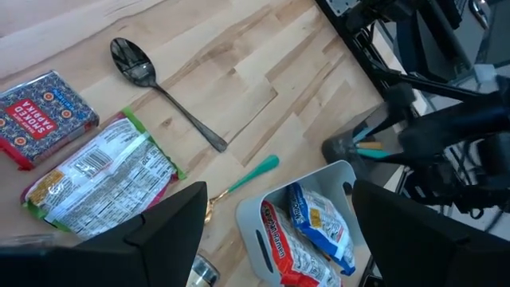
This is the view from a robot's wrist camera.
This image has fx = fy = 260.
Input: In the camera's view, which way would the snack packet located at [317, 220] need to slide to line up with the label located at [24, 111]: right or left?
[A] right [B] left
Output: B
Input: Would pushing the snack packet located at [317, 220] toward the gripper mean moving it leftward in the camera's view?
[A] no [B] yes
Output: B
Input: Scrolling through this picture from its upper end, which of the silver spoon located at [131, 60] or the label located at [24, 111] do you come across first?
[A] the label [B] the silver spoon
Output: B
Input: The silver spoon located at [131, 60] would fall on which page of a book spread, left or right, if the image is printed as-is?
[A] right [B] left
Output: B
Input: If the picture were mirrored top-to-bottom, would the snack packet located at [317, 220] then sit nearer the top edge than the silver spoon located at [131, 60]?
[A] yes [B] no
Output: A
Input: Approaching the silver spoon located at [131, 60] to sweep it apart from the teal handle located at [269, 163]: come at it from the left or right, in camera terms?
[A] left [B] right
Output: B
